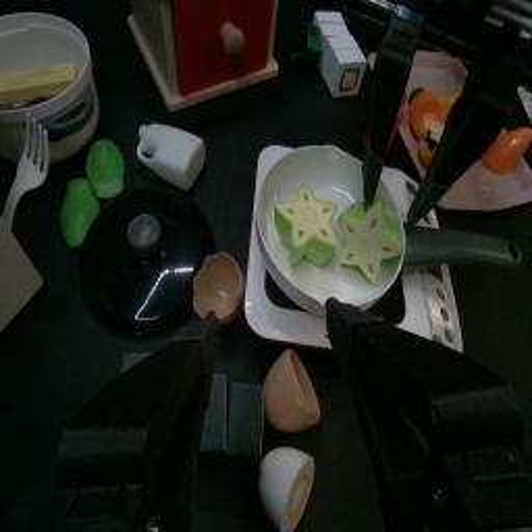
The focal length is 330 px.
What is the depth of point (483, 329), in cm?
29.0
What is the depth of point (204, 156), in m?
0.322
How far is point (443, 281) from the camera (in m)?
0.282
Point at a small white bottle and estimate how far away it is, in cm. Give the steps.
Location: (171, 150)
Edges: (139, 137), (201, 168)
Span in the image = sqrt((201 - 139)^2 + (168 - 137)^2) = 69 px
Physical span ≈ 6.2 cm
Depth = focal length * physical span / span in the image = 330 * 6.2 / 69 = 29.7 cm
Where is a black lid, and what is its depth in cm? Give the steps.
Location: (142, 260)
Edges: (89, 240), (191, 281)
Span in the image = sqrt((191 - 89)^2 + (281 - 240)^2) = 110 px
Physical span ≈ 9.1 cm
Depth = focal length * physical span / span in the image = 330 * 9.1 / 110 = 27.3 cm
